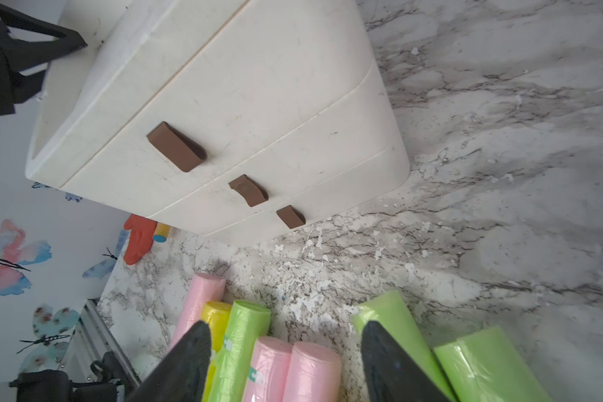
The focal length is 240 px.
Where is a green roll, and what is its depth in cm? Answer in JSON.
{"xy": [497, 387], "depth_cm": 15.4}
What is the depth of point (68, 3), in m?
0.246
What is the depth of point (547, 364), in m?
0.173
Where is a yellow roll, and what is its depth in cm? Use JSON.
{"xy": [216, 310], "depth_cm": 30.5}
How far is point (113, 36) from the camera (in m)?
0.242
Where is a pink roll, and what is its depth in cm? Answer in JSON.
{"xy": [266, 382], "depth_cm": 23.9}
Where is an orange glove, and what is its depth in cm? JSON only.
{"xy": [142, 226], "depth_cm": 54.2}
